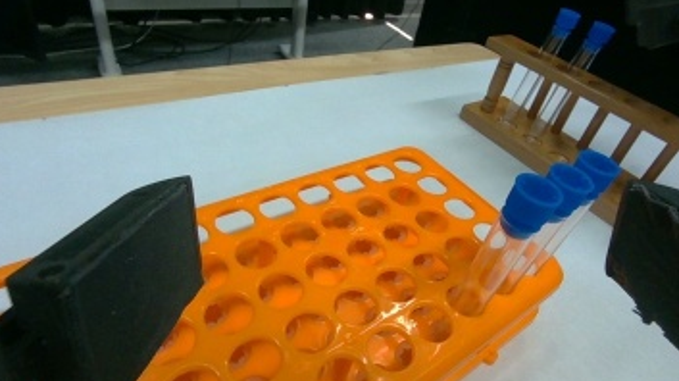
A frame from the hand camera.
**For a two-finger grasp, how wide is the blue cap near (535,197)? In cm, please.**
1.5

**What's the real length of the blue cap near (535,197), longest dimension? In cm, please.**
2.2

**Find which of the blue cap near (535,197) and the orange rack near (320,326) lies farther from the camera.**
orange rack

**Kindly provide the distance between the orange rack near (320,326) and the blue-capped test tube near (568,18). In cm, please.**
30.9

